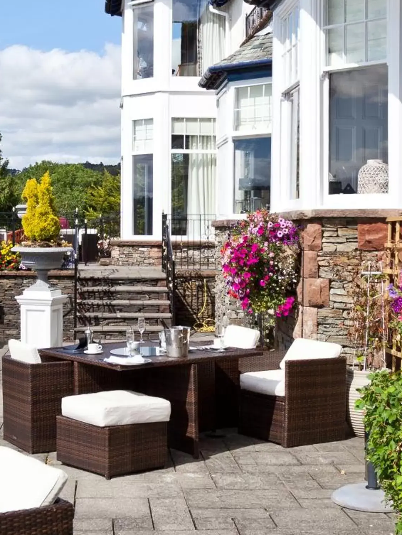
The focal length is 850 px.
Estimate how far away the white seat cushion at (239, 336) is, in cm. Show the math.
Endpoints: (222, 334), (259, 339)
Physical size ≈ 33.0 cm
Size in pixels = √((259 - 222)² + (339 - 334)²) = 37 px
Distance from the camera = focal length · physical size / size in pixels = 850 · 33.0 / 37 = 758.1 cm
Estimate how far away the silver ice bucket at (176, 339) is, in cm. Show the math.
Endpoints: (176, 326), (176, 357)
Physical size ≈ 24.0 cm
Size in pixels = 357 - 326 = 31 px
Distance from the camera = focal length · physical size / size in pixels = 850 · 24.0 / 31 = 658.1 cm
